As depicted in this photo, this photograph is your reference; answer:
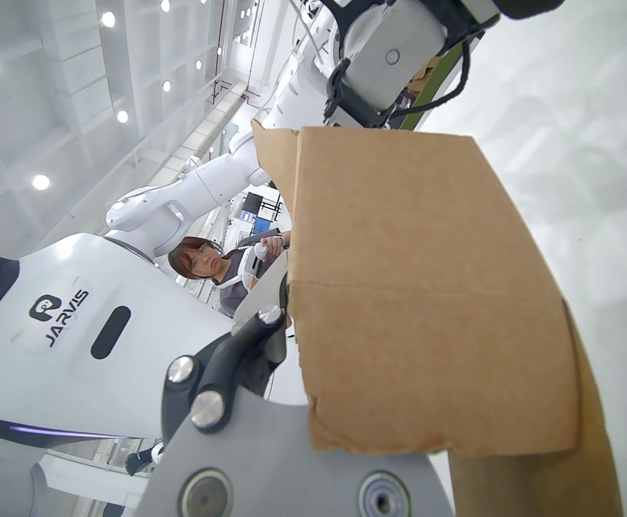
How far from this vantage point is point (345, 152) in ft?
0.253

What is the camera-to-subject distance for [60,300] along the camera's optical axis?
0.264 meters

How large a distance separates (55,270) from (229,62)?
811.5 cm

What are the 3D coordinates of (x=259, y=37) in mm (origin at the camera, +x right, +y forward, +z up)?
(-1164, 5656, 5419)

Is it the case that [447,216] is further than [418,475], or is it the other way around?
[447,216]

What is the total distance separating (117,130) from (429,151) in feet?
19.517

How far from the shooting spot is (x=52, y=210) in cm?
358.8

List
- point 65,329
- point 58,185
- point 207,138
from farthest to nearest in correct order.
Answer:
1. point 207,138
2. point 58,185
3. point 65,329

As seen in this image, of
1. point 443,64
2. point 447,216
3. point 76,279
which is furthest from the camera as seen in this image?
point 443,64

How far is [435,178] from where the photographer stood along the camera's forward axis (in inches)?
2.84

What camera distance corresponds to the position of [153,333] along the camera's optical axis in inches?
12.86

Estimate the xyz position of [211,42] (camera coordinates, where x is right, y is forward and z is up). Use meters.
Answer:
(-2.355, 5.579, 5.233)

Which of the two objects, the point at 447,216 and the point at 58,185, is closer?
the point at 447,216

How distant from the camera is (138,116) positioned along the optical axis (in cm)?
451.0

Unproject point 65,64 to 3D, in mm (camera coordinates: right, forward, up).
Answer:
(-3545, 3035, 2751)

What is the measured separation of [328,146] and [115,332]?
36.5cm

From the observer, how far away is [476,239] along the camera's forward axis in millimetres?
64

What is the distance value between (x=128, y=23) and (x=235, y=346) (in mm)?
5906

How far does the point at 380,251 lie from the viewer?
62mm

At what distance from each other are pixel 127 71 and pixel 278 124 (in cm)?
554.3

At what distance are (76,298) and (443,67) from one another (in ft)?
3.561

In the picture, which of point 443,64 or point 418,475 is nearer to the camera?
point 418,475

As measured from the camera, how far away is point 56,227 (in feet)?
11.878
